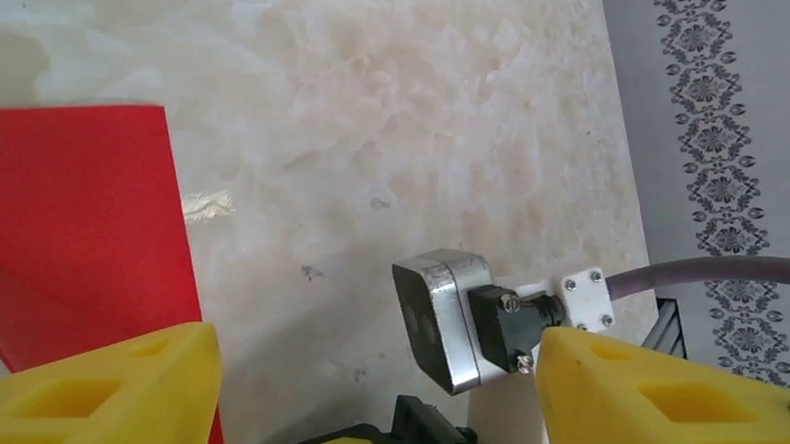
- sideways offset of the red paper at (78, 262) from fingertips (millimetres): left by 87
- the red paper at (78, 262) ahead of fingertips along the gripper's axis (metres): 0.049
